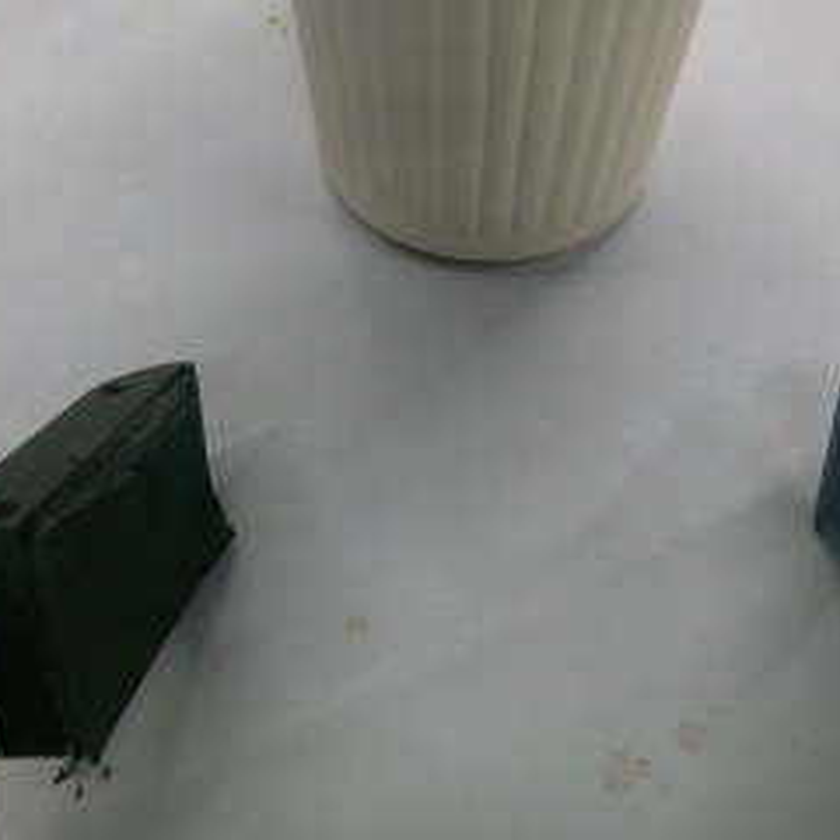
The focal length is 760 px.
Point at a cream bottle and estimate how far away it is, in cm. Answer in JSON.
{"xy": [498, 124], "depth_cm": 9.5}
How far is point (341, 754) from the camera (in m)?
0.089
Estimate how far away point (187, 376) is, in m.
0.086
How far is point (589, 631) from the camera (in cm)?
9.6
